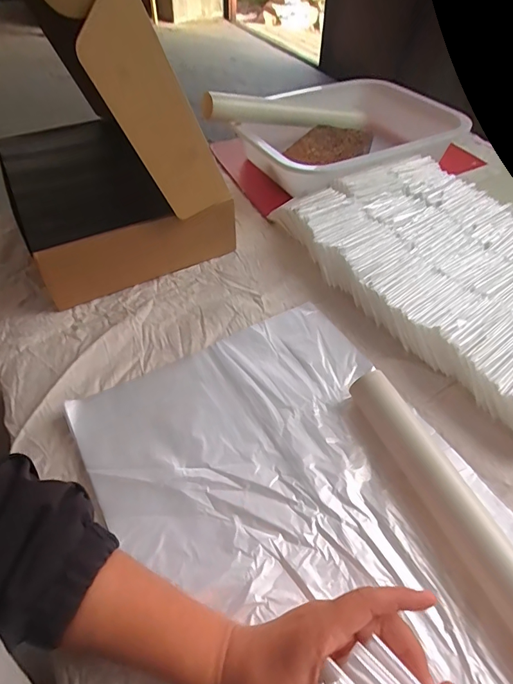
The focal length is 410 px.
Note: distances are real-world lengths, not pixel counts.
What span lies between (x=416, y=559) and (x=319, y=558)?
0.079 m

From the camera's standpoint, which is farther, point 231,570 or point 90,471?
point 90,471

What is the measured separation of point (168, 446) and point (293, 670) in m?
0.212

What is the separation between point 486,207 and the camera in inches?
22.95

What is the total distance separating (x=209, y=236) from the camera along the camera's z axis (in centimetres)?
55.7

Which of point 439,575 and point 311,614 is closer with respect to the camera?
point 311,614

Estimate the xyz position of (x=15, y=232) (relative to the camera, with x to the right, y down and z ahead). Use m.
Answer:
(-0.351, -0.159, 0.599)

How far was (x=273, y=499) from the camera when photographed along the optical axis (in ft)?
1.204

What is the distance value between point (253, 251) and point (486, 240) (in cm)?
31.4

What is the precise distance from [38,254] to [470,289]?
1.635 feet

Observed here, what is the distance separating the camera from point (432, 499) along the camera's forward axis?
0.359 m

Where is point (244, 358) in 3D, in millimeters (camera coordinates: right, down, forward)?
(-13, 18, 465)

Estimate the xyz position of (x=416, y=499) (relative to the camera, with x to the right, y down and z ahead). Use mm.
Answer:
(141, 138, 363)

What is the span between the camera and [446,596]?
322 mm

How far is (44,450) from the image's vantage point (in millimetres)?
406

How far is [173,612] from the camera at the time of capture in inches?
10.32

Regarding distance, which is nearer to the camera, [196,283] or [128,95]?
[128,95]

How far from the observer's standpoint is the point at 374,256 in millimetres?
514

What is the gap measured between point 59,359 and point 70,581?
282mm

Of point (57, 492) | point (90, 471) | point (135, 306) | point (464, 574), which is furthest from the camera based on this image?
point (135, 306)

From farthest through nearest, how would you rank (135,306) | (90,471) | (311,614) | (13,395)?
(135,306) > (13,395) > (90,471) > (311,614)

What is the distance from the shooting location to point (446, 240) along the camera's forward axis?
21.11 inches

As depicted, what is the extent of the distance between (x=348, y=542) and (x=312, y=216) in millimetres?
402
